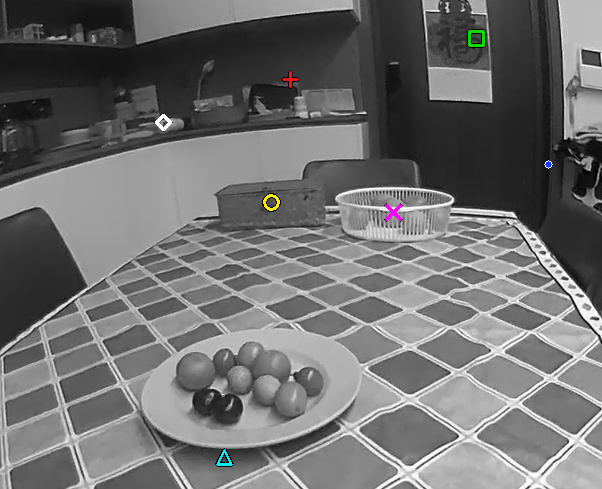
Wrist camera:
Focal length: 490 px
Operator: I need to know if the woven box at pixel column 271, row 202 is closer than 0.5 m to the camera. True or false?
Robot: false
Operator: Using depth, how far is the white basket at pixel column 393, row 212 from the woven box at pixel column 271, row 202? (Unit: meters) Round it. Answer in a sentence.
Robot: Taking depth into account, the white basket at pixel column 393, row 212 and the woven box at pixel column 271, row 202 are 0.3 m apart.
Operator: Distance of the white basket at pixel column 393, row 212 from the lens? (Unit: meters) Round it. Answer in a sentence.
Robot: The white basket at pixel column 393, row 212 has a depth from the camera of 1.0 m.
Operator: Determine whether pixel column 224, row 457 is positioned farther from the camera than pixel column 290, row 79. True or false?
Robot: false
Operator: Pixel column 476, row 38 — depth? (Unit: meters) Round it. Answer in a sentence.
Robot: The distance between the camera and pixel column 476, row 38 comes out to 2.3 m.
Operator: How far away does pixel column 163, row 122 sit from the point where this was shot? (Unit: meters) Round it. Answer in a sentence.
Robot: The camera is separated from pixel column 163, row 122 by 2.3 m.
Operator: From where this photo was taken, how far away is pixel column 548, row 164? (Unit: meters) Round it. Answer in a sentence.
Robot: Looking through the camera, pixel column 548, row 164 is about 2.3 m away.
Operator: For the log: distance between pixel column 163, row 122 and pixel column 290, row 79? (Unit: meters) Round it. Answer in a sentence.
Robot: The direct distance between pixel column 163, row 122 and pixel column 290, row 79 works out to 0.7 m.
